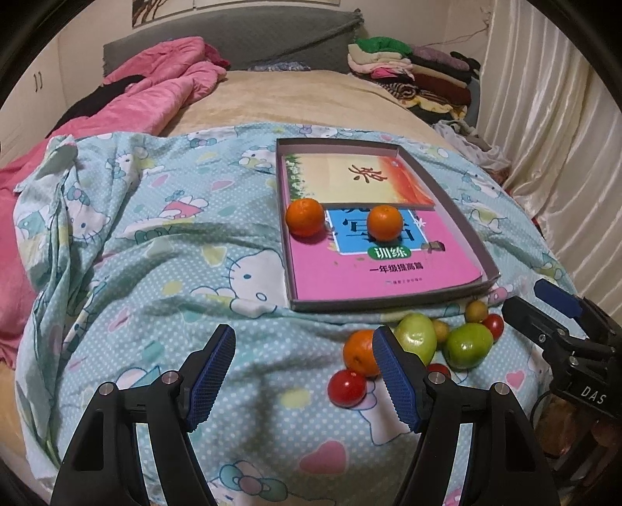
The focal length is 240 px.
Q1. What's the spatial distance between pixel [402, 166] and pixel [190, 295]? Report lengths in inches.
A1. approx 14.5 inches

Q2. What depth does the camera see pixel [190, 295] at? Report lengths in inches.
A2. It's 6.9 inches away.

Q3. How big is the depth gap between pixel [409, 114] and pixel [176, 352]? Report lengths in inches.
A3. Roughly 21.1 inches farther from the camera.

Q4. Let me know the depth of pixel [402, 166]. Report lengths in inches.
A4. About 14.2 inches.

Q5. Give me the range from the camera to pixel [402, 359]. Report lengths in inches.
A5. Somewhere near 3.4 inches.

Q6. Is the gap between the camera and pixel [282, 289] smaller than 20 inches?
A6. Yes

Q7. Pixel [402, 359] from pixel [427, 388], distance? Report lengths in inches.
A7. About 0.7 inches.

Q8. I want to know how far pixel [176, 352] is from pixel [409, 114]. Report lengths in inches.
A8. Just about 38.0 inches.

